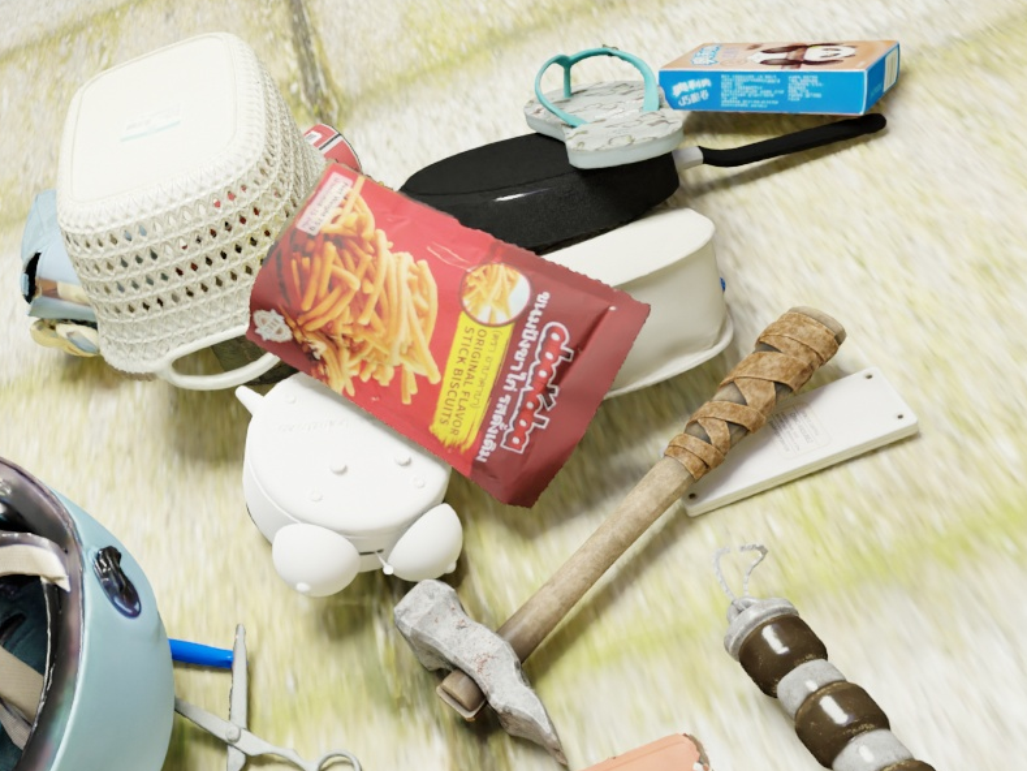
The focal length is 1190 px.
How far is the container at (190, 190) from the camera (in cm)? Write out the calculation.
Edge pixels: (202, 35), (202, 391)
Actual span ≈ 24.5 cm
Apparent span = 391 - 35 = 356 px
Distance from the camera = focal length × actual span / apparent span = 1190 × 24.5 / 356 = 81.9 cm
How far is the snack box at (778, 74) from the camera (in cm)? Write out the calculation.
Edge pixels: (658, 77), (899, 77)
Actual span ≈ 17.8 cm
Apparent span = 899 - 658 = 241 px
Distance from the camera = focal length × actual span / apparent span = 1190 × 17.8 / 241 = 87.9 cm
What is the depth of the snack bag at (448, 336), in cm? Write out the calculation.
Edge pixels: (279, 236), (594, 415)
Actual span ≈ 21.0 cm
Apparent span = √((594 - 279)² + (415 - 236)²) = 362 px
Distance from the camera = focal length × actual span / apparent span = 1190 × 21.0 / 362 = 69.0 cm
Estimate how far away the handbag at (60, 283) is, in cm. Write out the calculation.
Edge pixels: (38, 193), (83, 357)
Actual span ≈ 14.0 cm
Apparent span = √((83 - 38)² + (357 - 193)²) = 170 px
Distance from the camera = focal length × actual span / apparent span = 1190 × 14.0 / 170 = 98.0 cm
